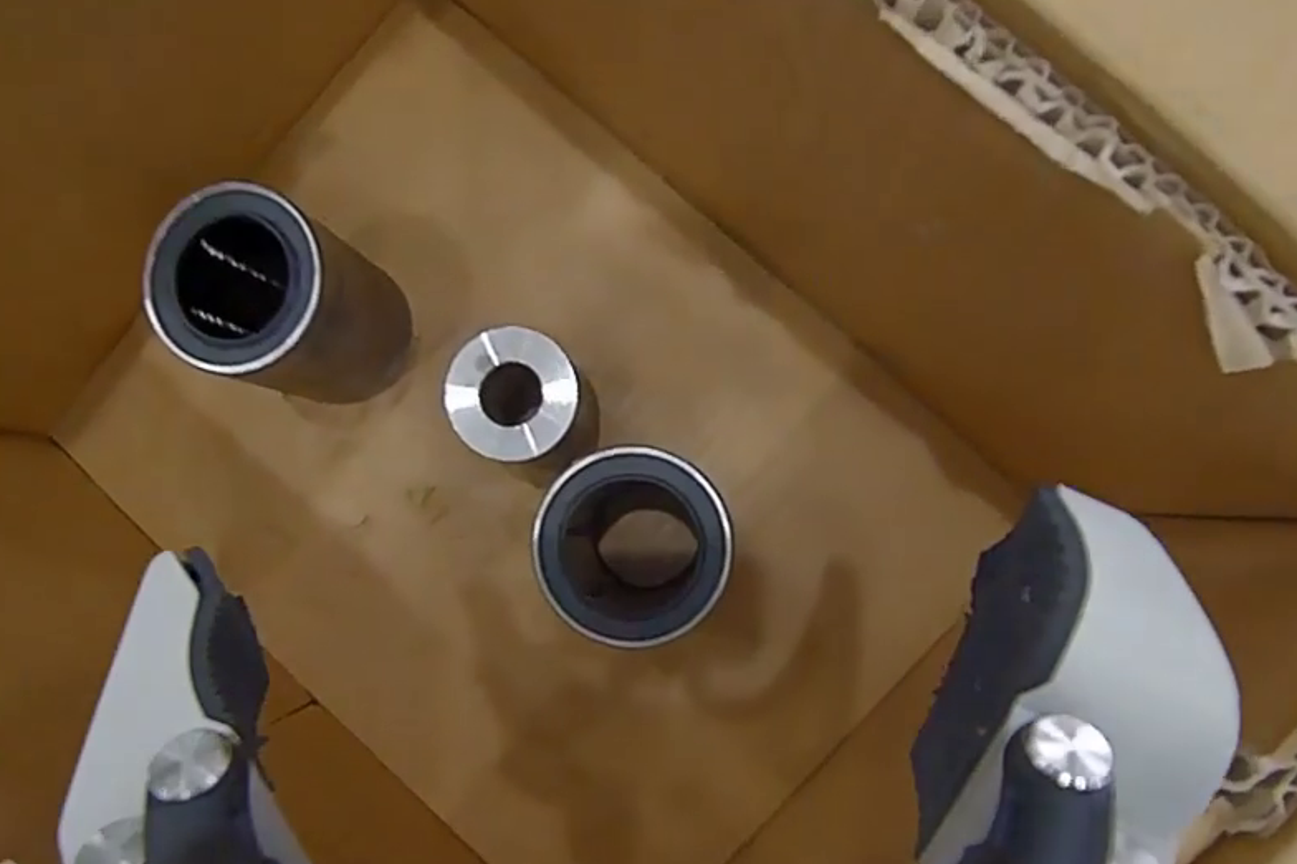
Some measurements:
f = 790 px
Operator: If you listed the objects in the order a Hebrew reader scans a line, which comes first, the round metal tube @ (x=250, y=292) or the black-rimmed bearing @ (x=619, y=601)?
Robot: the black-rimmed bearing
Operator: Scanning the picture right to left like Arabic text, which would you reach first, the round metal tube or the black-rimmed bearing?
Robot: the black-rimmed bearing
